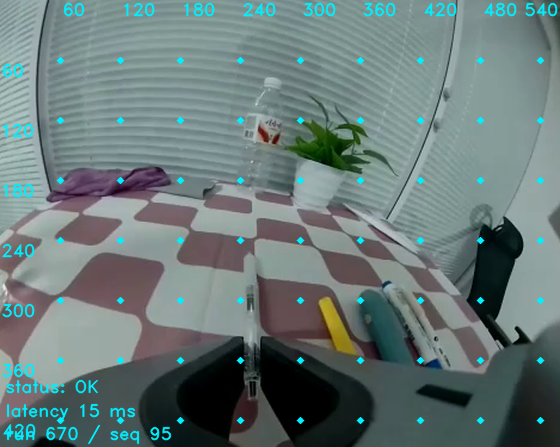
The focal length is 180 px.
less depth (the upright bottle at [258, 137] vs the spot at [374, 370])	The spot at [374, 370].
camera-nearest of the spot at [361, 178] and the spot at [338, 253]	The spot at [338, 253].
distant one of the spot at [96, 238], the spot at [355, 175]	The spot at [355, 175].
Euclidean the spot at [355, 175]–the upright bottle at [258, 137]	32.5 cm.
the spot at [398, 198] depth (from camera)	56.4 cm.
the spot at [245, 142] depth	33.8 cm.
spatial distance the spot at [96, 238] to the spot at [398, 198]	74.2 cm.
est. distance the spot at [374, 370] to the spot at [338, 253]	21.6 cm.
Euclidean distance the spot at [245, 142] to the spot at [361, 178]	35.9 cm.
